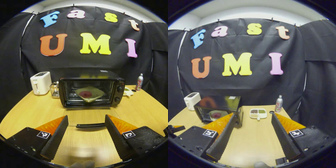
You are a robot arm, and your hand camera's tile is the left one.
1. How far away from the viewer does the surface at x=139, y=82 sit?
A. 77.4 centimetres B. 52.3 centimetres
B. 52.3 centimetres
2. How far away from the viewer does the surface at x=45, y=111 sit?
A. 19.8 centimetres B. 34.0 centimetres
B. 34.0 centimetres
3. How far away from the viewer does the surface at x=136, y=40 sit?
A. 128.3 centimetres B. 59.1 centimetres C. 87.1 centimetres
B. 59.1 centimetres
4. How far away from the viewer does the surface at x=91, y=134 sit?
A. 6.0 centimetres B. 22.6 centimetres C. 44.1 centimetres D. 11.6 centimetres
B. 22.6 centimetres
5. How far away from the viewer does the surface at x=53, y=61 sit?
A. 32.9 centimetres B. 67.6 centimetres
B. 67.6 centimetres
